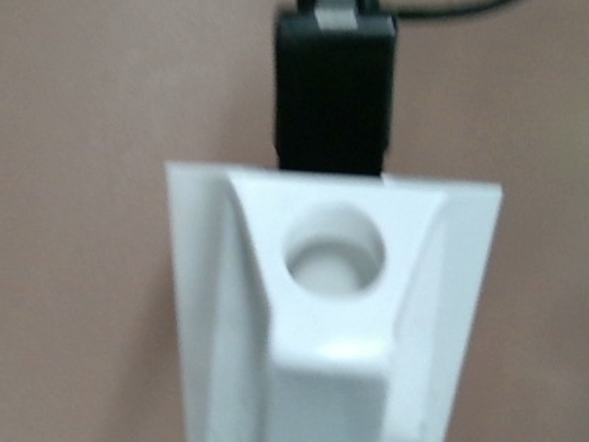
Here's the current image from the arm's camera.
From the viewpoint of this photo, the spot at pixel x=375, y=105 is nine inches away.
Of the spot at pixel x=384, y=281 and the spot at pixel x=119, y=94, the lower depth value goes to the spot at pixel x=384, y=281.
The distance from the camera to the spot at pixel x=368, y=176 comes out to nine inches.
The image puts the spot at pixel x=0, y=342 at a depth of twenty-one inches.
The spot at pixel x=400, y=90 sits twenty-six inches from the camera.
